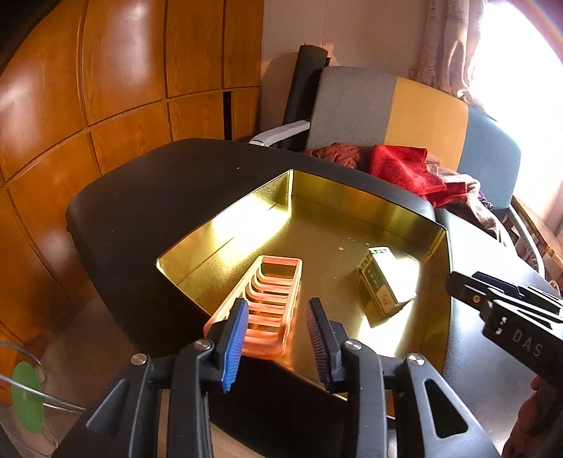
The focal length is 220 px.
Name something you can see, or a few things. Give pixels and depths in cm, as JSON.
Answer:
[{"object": "gold tin", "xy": [366, 208], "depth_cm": 31.8}]

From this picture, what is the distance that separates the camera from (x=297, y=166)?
0.499m

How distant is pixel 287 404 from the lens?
0.149 metres

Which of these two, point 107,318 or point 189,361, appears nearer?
point 189,361

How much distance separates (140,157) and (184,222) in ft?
1.583

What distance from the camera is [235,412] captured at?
144 millimetres

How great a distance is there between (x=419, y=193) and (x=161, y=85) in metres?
1.080

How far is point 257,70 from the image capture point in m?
1.093

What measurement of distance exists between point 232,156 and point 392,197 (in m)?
0.413

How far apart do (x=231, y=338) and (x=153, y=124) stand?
3.271 ft

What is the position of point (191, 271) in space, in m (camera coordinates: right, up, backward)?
(-0.101, -0.030, -0.241)

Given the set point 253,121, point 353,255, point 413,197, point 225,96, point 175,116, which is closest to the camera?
point 353,255

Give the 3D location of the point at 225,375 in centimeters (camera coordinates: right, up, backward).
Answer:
(-1.9, -4.8, -6.9)

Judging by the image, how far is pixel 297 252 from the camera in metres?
0.278

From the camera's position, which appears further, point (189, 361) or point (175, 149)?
point (175, 149)

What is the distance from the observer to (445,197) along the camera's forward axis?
0.521m

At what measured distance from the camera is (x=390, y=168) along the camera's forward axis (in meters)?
0.622

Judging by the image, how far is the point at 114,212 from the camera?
34.8cm
